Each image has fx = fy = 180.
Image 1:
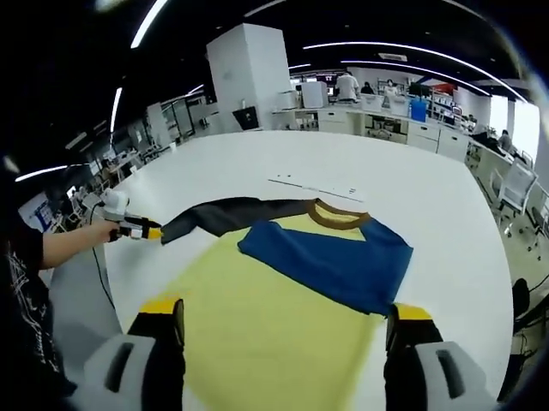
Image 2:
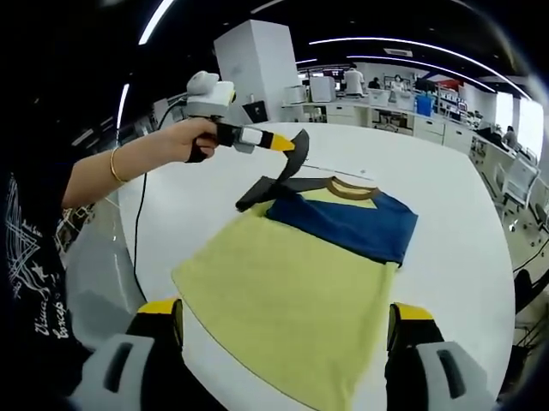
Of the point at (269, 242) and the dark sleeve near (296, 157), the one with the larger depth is the point at (269, 242).
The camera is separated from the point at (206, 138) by 226 mm.
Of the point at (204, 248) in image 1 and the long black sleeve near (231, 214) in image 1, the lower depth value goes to the point at (204, 248) in image 1.
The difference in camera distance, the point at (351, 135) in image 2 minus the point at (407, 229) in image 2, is 484 mm.
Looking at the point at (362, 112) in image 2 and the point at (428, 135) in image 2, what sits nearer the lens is the point at (428, 135) in image 2.
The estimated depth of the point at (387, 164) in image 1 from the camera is 541 mm.
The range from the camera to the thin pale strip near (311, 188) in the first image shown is 476 mm.
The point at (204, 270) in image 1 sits 310 mm from the camera.
